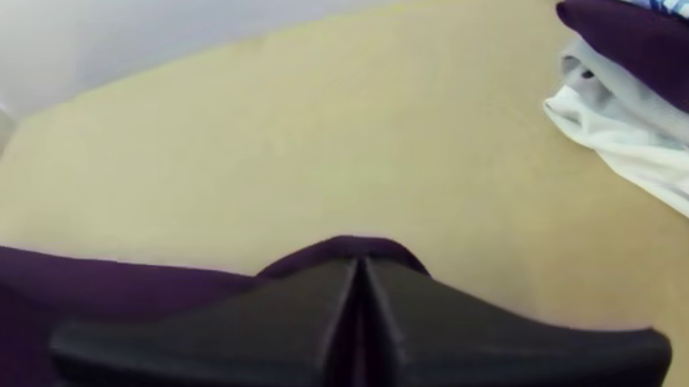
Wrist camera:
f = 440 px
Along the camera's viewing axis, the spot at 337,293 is 7.3 centimeters out.
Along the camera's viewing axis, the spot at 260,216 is 31.5 centimeters out.
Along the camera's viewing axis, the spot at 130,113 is 48.1 centimeters out.
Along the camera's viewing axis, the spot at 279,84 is 38.8 centimeters out.
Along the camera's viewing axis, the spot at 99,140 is 48.4 centimeters out.
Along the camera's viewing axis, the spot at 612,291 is 19.3 centimeters out.
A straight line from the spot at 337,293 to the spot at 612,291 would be 18.6 centimeters long.
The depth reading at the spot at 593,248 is 20.8 centimeters.
